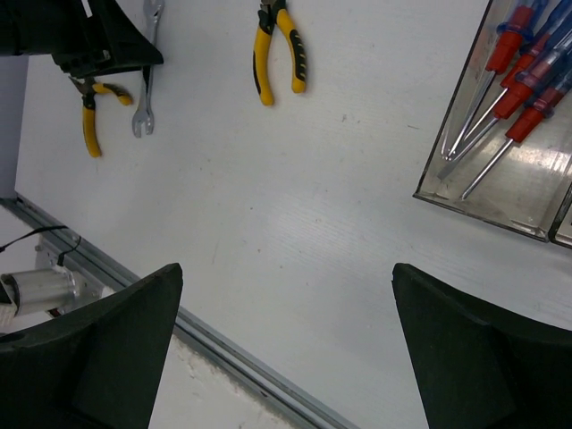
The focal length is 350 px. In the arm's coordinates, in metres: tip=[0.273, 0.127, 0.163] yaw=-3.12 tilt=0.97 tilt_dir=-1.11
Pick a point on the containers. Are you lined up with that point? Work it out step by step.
Containers: pixel (514, 201)
Going straight down, the gripper lands at: (397, 243)
Offset right in the picture ≈ 0.086 m
Offset up in the picture ≈ 0.033 m
Picture right, in the arm's axes = (cos(yaw), sin(yaw)) = (cos(-3.12), sin(-3.12)) = (-1.000, -0.022)
Picture up, in the arm's axes = (-sin(yaw), cos(yaw)) = (0.022, -1.000)
Move = offset right · picture right + offset up · picture up = 0.086 · (-1.000, -0.022) + 0.033 · (0.022, -1.000) = (-0.085, -0.035) m
New position = tip + move = (0.273, 0.127) + (-0.085, -0.035) = (0.188, 0.092) m
Distance to move = √((-0.085)² + (-0.035)²) = 0.092 m
Lined up (within 0.02 m)? 0.092 ≥ 0.02, so no
